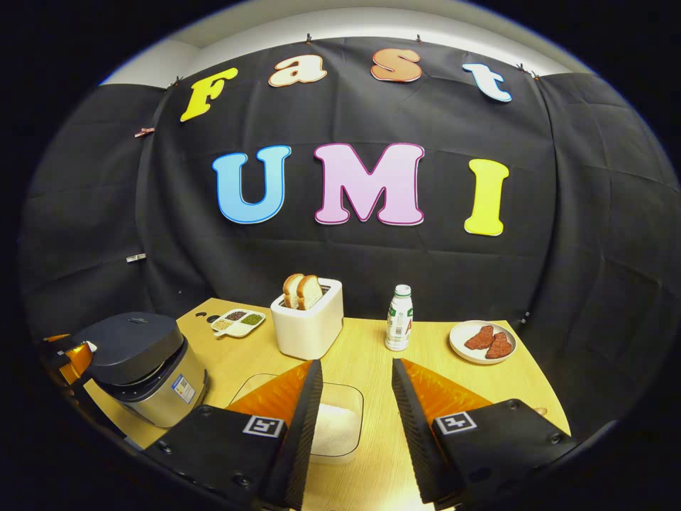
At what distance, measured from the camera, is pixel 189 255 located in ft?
2.605

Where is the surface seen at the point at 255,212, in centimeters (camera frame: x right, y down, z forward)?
(-31.5, -17.9, 78.7)

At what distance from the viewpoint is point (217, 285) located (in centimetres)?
83.4

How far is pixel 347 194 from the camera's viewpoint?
2.451ft

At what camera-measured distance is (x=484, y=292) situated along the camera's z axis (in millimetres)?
762

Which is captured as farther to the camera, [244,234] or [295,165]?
[244,234]

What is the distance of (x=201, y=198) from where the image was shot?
76.8 cm

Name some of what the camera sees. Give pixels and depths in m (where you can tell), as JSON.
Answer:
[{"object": "white toaster", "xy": [308, 326], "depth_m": 0.483}, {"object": "divided seasoning dish", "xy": [237, 321], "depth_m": 0.658}, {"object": "small bottle", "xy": [399, 328], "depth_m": 0.532}, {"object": "clear rice container", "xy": [333, 426]}, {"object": "rice cooker", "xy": [140, 362]}]

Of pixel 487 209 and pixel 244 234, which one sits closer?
pixel 487 209

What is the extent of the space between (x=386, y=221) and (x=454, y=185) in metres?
0.288

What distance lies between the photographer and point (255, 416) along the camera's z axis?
0.216 feet

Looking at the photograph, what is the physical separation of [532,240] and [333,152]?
86.6 centimetres

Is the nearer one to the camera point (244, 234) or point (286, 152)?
point (286, 152)

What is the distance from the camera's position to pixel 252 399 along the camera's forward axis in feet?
0.281

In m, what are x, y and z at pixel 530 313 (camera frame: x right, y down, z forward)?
(0.842, 0.289, 0.725)

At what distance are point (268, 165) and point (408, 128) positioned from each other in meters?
0.518

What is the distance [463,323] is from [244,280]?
818 millimetres

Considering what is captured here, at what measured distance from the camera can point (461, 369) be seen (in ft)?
1.427
